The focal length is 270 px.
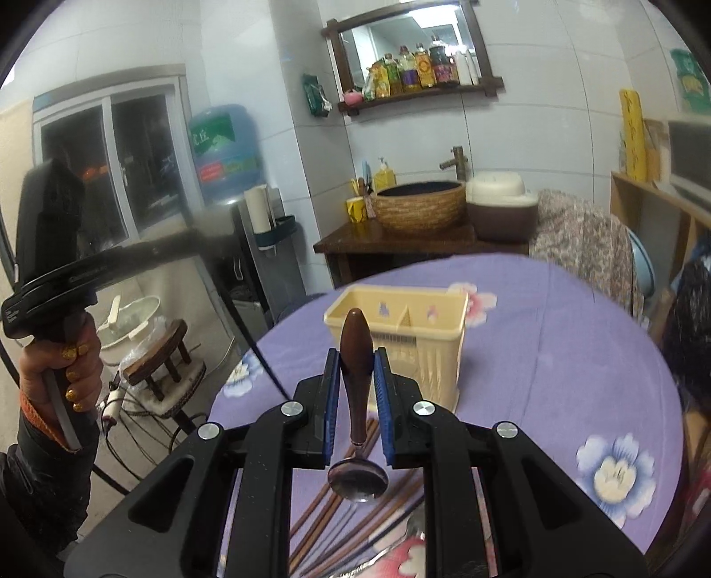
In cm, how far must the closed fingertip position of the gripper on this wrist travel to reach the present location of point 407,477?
21.5

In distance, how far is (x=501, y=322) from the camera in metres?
0.430

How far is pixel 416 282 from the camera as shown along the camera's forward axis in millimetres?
608

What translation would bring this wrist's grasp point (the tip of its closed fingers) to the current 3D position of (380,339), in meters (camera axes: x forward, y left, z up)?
(0.132, -0.022, -0.014)

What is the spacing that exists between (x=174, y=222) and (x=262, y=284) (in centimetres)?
52.8

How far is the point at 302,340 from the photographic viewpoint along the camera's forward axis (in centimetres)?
51.2

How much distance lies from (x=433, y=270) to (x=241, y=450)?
0.613 meters

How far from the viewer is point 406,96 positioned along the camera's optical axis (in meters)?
0.948

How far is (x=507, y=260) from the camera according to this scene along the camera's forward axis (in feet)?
1.862

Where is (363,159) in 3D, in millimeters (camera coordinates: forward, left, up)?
(1264, -37, 635)

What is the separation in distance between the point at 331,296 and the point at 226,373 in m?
0.942

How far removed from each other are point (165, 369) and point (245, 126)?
0.933 metres

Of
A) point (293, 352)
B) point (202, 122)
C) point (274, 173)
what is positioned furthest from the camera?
point (274, 173)

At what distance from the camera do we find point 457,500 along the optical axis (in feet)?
0.140

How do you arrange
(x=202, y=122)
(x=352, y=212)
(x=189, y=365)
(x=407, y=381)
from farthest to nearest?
(x=352, y=212) > (x=202, y=122) > (x=189, y=365) > (x=407, y=381)

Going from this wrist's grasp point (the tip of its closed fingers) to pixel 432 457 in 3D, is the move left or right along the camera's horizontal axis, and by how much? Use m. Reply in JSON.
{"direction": "right", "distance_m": 0.019}

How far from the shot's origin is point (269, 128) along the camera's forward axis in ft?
3.104

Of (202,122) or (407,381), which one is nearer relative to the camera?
(407,381)

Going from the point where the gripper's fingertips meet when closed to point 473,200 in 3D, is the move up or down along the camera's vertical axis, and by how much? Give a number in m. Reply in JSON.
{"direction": "up", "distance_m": 0.287}

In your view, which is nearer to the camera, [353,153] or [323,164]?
[323,164]

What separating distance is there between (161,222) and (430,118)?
4.186 feet

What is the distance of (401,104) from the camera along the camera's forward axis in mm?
1040

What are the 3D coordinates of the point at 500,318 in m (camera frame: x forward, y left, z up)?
(0.439, -0.258, -0.056)

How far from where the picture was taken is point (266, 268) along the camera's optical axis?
1.066 metres

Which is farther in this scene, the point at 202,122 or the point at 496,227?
the point at 202,122

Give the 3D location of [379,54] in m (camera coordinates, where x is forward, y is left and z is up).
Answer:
(0.943, -0.111, 1.103)

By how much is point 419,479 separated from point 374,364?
0.730 ft
